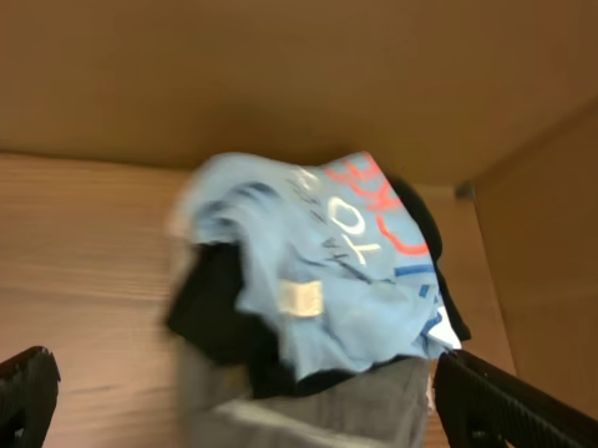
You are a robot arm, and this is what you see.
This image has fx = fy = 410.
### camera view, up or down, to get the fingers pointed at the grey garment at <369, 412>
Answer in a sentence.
Nudge it down.

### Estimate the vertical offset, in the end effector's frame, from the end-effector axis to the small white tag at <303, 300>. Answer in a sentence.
The up/down offset of the small white tag at <303, 300> from the tool axis, in the gripper frame, is 4.2 inches down.

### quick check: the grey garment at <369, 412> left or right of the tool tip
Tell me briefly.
Looks like right.

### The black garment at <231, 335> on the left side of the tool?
yes

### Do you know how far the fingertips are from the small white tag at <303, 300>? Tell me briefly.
About 8.4 inches from the small white tag at <303, 300>.

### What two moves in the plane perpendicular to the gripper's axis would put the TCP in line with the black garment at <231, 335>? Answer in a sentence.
The in-plane displacement from the gripper axis to the black garment at <231, 335> amounts to 0.5 inches left and 6.1 inches down.

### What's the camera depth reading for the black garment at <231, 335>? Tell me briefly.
Looks like 13.3 inches.

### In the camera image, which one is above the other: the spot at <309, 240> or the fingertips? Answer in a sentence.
The spot at <309, 240> appears above the fingertips in the camera image.

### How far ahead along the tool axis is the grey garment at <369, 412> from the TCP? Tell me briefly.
Around 7.7 inches to go.

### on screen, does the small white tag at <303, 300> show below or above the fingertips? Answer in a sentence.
The small white tag at <303, 300> appears above the fingertips in the picture.

